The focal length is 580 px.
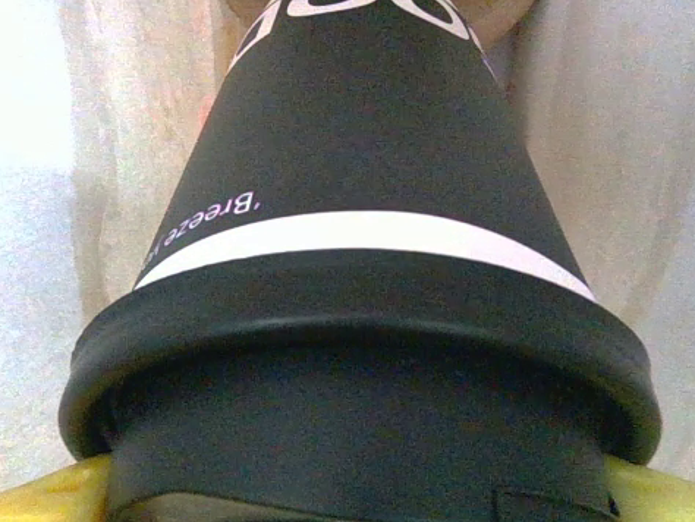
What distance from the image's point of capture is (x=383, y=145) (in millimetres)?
86

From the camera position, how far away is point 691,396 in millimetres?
268

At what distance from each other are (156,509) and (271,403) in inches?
0.78

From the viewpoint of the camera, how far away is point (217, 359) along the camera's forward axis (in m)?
0.068

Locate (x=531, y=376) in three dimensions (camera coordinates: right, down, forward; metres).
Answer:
(0.023, 0.014, 0.070)

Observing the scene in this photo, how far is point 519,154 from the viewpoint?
0.331ft

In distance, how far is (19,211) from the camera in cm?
27.4

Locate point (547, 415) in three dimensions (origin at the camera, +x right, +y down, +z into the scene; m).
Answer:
(0.025, 0.019, 0.070)

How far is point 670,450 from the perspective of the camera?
0.280 m

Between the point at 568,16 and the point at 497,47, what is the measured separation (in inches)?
1.07

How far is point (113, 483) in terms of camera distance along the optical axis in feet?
0.235

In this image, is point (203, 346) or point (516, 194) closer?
point (203, 346)

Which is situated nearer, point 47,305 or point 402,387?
point 402,387

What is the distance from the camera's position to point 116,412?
0.080m

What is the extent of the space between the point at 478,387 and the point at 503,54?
7.46 inches

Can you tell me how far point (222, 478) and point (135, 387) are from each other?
2.2 cm

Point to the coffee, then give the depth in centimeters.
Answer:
(367, 211), 7.4 centimeters

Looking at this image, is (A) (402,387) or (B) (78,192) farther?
(B) (78,192)
